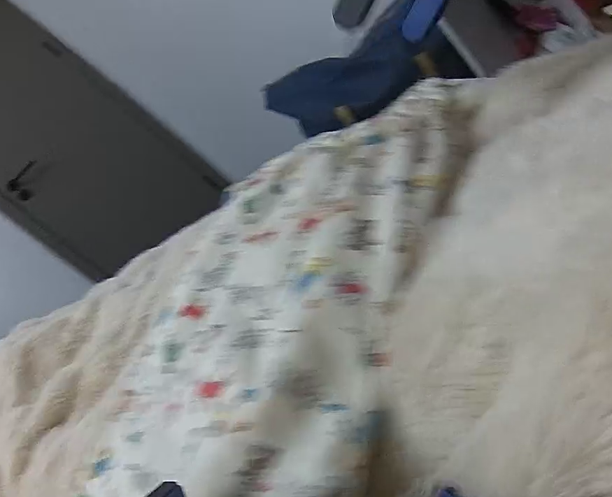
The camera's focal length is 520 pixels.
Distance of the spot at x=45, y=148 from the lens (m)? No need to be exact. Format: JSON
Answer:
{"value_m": 2.1}
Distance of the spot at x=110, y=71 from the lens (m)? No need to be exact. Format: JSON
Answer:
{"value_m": 2.4}
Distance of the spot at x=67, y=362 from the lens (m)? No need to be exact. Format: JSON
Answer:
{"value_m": 0.5}
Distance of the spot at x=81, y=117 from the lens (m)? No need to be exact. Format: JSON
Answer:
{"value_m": 2.3}
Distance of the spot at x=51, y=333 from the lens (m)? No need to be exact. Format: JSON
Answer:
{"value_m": 0.6}
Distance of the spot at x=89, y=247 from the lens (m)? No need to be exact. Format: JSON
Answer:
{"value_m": 2.1}
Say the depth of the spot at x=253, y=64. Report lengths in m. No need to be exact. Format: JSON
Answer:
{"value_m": 2.1}
